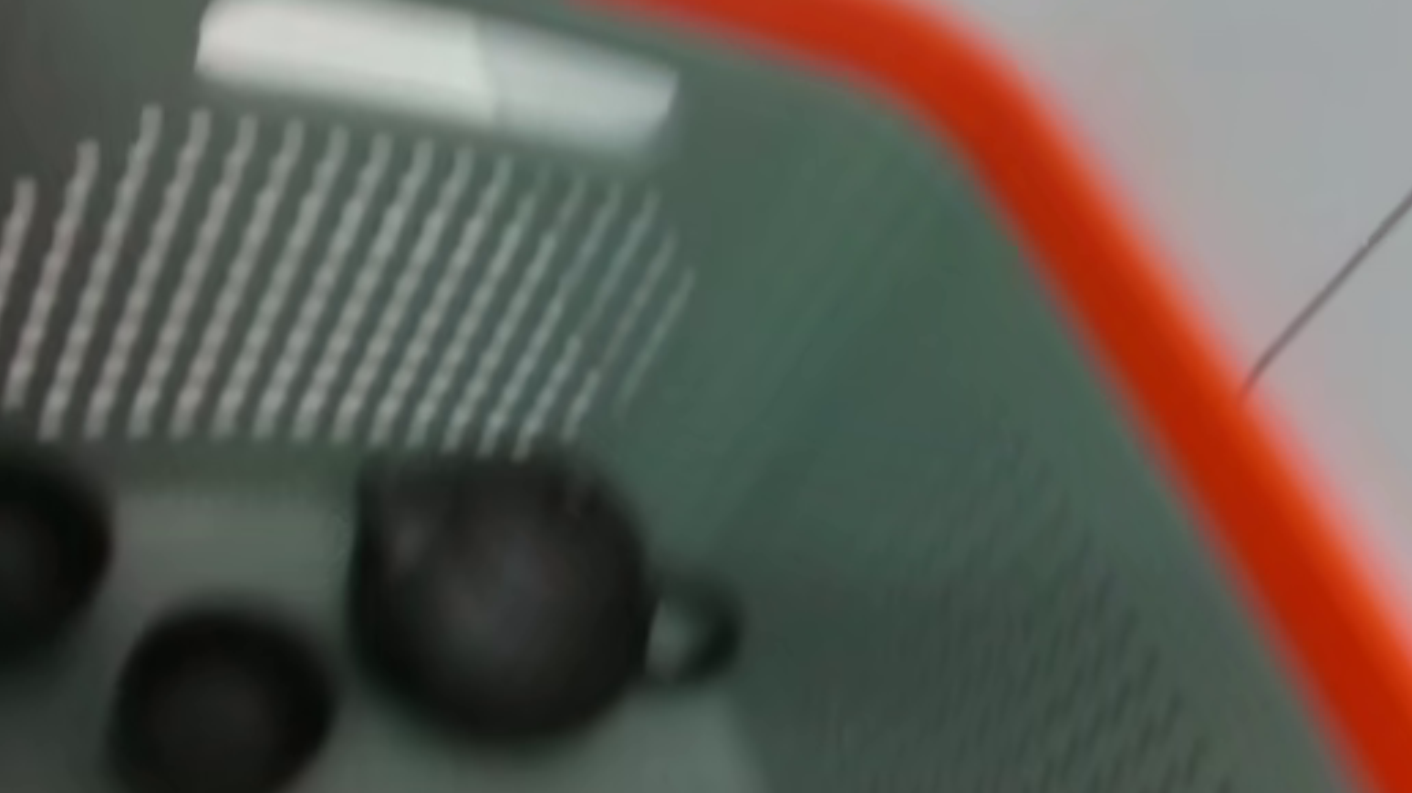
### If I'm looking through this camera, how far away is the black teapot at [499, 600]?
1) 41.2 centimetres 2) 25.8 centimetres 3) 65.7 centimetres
1) 41.2 centimetres

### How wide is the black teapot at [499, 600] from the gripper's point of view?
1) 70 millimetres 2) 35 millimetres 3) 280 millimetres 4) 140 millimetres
1) 70 millimetres

